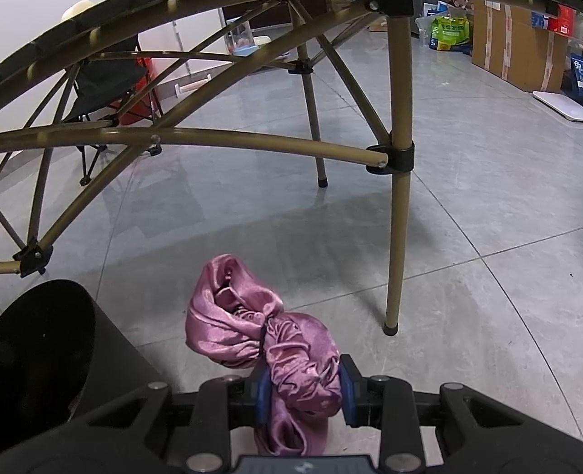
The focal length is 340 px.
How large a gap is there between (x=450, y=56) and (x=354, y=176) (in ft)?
5.29

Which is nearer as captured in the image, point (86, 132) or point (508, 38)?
point (86, 132)

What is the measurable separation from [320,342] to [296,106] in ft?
4.02

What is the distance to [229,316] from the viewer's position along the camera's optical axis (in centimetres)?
15.0

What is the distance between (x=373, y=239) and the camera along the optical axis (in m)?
0.66

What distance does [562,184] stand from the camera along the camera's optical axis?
72.1 centimetres

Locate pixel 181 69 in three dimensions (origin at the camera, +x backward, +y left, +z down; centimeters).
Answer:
(-160.9, 59.1, -92.3)

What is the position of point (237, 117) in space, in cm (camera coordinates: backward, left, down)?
(-124.2, 20.9, -46.8)

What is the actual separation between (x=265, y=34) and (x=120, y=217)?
2.95m

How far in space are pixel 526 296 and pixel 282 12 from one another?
3.95 m

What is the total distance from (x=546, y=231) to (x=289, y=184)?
2.059ft

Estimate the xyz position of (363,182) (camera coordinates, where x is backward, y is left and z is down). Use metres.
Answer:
(-0.798, -0.171, -0.133)

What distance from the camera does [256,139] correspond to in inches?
10.24

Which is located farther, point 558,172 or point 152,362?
point 558,172

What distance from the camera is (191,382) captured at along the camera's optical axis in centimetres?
48.5

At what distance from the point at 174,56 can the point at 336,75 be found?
1140 mm

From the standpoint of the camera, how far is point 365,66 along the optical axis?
1.60 meters

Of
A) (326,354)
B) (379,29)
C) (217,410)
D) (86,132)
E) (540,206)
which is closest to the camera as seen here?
(217,410)

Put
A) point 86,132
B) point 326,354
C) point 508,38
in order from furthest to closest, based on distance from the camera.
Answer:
1. point 508,38
2. point 86,132
3. point 326,354

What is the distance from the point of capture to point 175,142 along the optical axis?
245 mm

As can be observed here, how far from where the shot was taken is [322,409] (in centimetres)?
12.1

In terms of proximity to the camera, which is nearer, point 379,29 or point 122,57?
point 122,57

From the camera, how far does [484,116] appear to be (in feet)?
3.42
